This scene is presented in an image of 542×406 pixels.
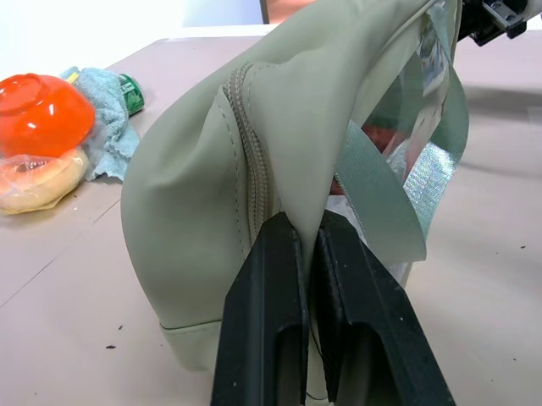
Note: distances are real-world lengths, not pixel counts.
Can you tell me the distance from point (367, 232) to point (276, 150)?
48mm

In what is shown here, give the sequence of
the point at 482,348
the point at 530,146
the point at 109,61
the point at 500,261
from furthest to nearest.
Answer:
the point at 109,61 → the point at 530,146 → the point at 500,261 → the point at 482,348

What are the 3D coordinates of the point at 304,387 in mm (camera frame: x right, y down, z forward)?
(7, 36, 65)

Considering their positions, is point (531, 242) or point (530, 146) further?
point (530, 146)

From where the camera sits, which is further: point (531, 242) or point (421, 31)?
point (531, 242)

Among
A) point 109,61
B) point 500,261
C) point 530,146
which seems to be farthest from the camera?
point 109,61

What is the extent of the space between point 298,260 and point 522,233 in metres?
0.230

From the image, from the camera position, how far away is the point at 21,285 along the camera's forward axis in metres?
0.262

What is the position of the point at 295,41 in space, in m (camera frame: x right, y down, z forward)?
(0.008, -0.054, 0.111)

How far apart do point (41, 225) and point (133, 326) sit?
173 mm

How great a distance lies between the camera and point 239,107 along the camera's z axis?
3.63 inches

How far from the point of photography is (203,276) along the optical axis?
0.107 meters

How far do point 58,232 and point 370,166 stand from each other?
306mm

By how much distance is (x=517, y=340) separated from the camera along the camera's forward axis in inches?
6.95

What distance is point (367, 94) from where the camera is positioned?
0.383ft

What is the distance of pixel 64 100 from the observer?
13.35 inches

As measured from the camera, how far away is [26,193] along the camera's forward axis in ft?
1.018

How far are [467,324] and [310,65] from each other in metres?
0.176

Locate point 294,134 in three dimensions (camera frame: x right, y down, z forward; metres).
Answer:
(0.006, -0.017, 0.082)

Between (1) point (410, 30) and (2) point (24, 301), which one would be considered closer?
(1) point (410, 30)

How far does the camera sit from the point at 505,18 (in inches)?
9.99

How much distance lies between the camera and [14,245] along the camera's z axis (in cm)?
30.1

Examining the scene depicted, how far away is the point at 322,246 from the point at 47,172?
1.107 feet
